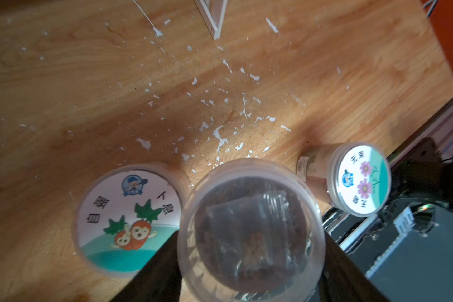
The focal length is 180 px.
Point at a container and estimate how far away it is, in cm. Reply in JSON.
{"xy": [345, 171], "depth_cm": 20.4}
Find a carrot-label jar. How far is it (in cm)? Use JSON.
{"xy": [129, 214], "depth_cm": 14.3}
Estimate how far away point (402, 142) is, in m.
0.352
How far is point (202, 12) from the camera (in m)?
0.250
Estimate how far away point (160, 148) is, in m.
0.230
